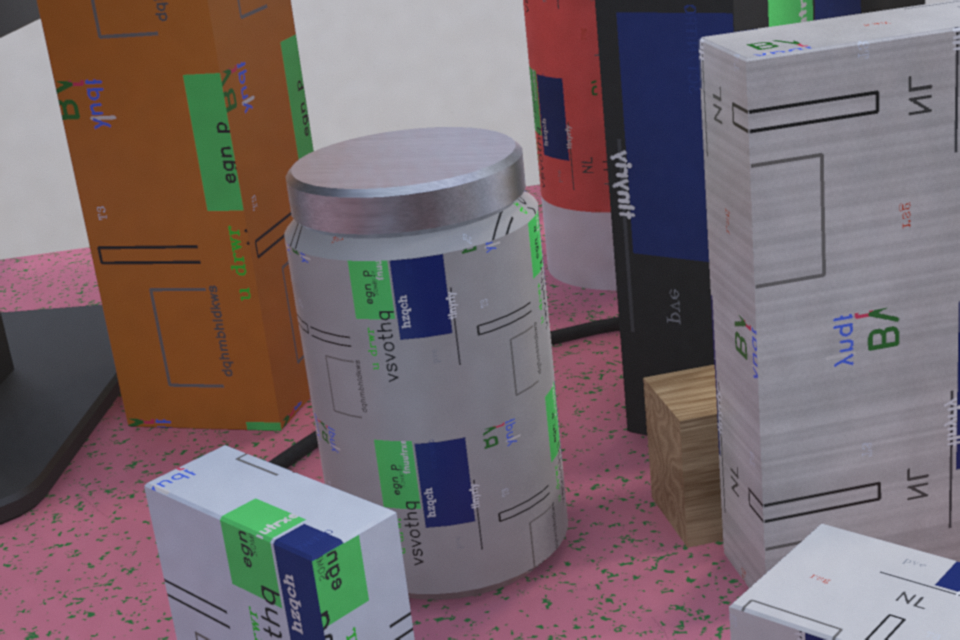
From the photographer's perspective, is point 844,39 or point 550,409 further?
point 550,409

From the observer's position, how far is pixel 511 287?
42.5cm

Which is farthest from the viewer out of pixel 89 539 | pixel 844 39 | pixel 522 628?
pixel 89 539

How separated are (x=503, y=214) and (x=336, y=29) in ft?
9.329

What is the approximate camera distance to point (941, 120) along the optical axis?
0.385 meters

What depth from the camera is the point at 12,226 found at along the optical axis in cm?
294.6

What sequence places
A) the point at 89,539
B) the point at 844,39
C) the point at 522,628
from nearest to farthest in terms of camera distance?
the point at 844,39
the point at 522,628
the point at 89,539

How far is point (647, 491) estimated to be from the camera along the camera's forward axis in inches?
19.99

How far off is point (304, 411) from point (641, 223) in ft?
0.578

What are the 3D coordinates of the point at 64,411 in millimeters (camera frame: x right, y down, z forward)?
(-176, 39, 606)

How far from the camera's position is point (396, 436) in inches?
16.91

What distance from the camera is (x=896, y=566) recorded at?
0.371 metres

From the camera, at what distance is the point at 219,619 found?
36.9 centimetres

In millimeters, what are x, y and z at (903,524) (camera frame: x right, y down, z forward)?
(127, 61, 427)

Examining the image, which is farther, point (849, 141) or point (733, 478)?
point (733, 478)

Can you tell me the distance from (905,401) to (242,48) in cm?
28.6

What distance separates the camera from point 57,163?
116.42 inches

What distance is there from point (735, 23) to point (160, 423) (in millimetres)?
293

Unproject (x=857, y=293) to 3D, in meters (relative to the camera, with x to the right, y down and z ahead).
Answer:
(0.105, -0.007, 0.398)

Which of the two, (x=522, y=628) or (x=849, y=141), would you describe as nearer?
(x=849, y=141)

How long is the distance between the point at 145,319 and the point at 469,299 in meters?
0.215

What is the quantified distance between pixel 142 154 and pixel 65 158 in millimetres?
2529

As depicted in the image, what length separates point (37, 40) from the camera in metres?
2.872
